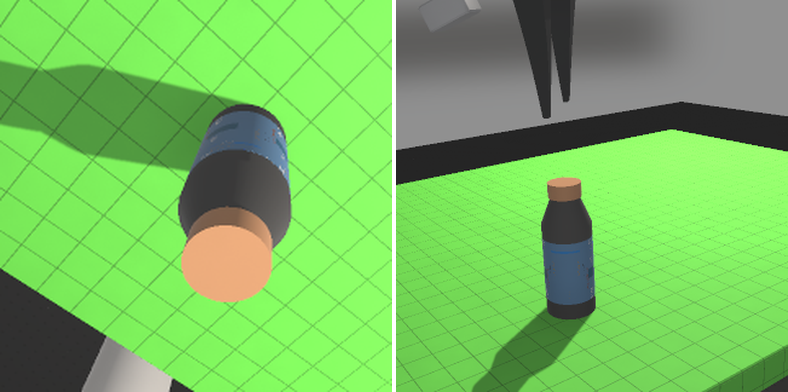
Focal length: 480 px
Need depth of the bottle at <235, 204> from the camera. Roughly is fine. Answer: 168 mm
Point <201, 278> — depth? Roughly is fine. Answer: 164 mm
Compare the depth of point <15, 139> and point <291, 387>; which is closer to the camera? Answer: Point <15, 139>
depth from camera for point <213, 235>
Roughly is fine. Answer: 156 mm
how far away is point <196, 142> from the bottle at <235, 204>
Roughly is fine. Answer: 111 mm
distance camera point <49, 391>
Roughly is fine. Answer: 1530 mm
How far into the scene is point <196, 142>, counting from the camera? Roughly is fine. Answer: 274 mm
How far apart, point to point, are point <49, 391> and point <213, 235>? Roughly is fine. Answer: 1537 mm
